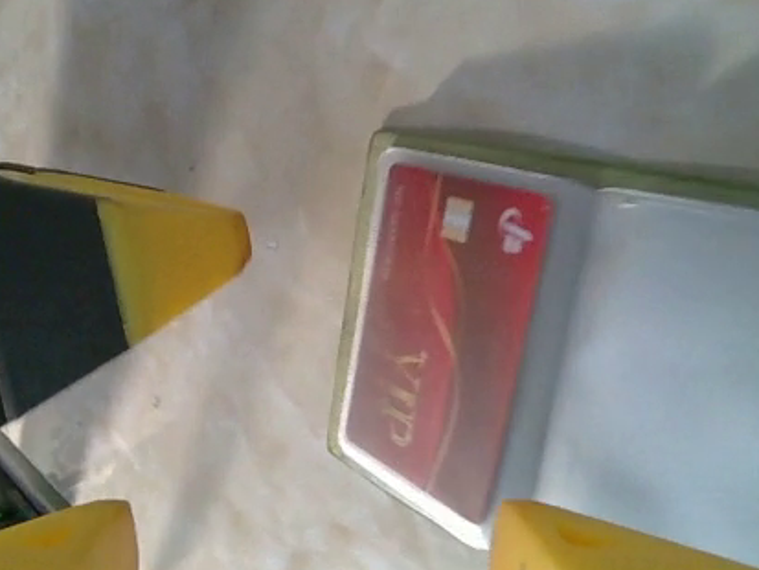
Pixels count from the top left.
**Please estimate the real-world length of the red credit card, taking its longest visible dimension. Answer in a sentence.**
The true length of the red credit card, not its pixel size, is 3.3 in.

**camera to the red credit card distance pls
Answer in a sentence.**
Relative to the camera, the red credit card sits at a depth of 7.3 in.

